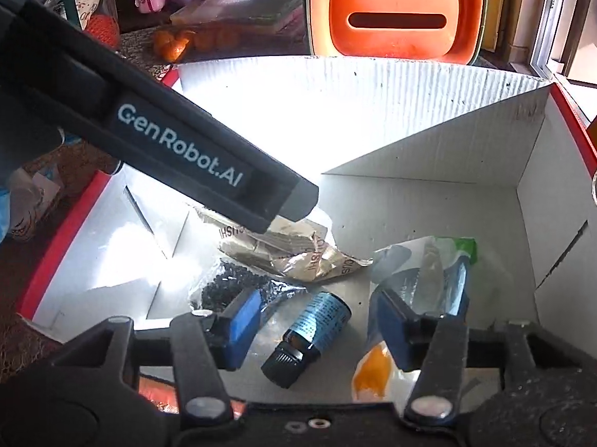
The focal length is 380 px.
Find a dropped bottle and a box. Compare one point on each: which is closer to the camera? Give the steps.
Dropped bottle: at (310, 337), depth ~ 20.5 cm
Box: at (431, 104), depth ~ 25.6 cm
Depths: 20.5 < 25.6
Answer: dropped bottle
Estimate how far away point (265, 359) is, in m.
0.221
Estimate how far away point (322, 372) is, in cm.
21.5
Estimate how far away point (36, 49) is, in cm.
6.4
